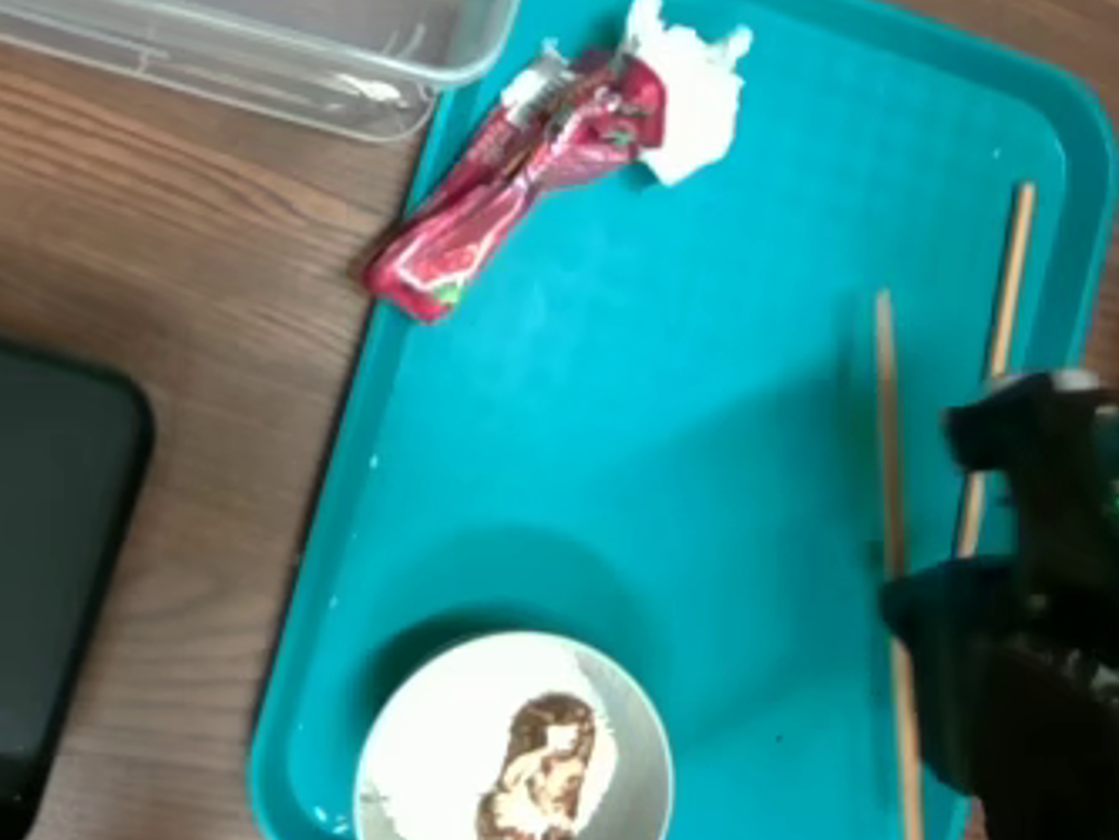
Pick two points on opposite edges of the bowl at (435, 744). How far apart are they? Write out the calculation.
Physical size ≈ 12.2 cm
Edges: (361, 761), (670, 761)
Apparent size = 670 − 361 = 309 px
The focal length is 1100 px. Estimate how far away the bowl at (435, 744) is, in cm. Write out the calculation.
Distance from the camera = focal length × physical size / apparent size = 1100 × 12.2 / 309 = 43.4 cm
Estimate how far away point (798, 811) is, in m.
0.468
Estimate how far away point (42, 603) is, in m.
0.423
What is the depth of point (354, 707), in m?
0.441
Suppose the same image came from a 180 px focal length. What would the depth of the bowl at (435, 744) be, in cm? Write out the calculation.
Distance from the camera = focal length × physical size / apparent size = 180 × 12.2 / 309 = 7.1 cm
